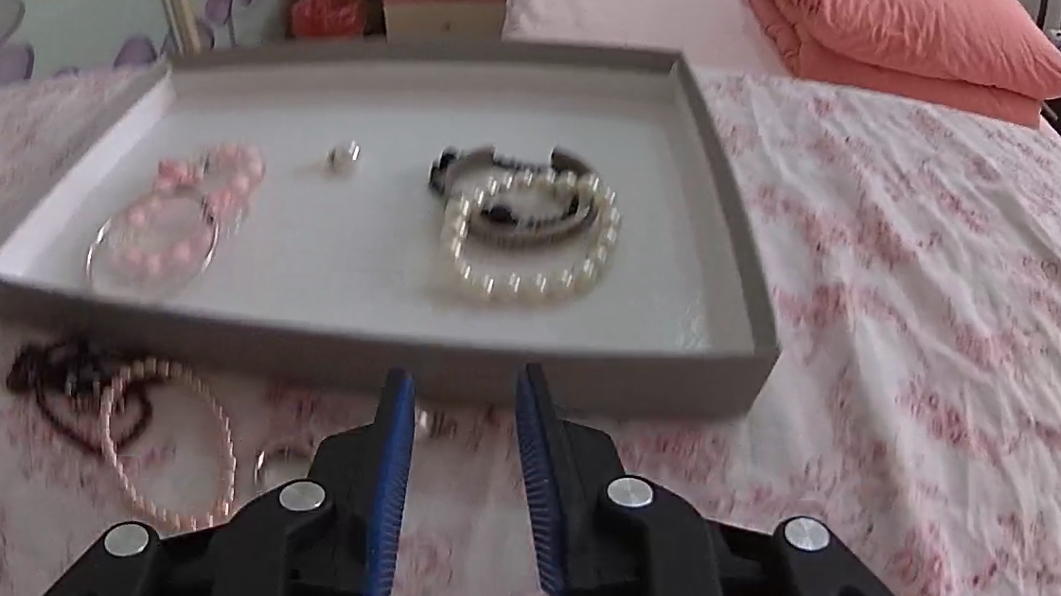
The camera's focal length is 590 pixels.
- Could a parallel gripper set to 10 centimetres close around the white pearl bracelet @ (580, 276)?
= Yep
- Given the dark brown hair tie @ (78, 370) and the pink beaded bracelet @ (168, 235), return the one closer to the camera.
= dark brown hair tie
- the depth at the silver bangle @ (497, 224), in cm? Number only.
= 23.0
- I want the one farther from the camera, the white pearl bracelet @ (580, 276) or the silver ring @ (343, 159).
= silver ring
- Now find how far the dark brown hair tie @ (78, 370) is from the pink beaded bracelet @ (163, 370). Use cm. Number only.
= 4.0
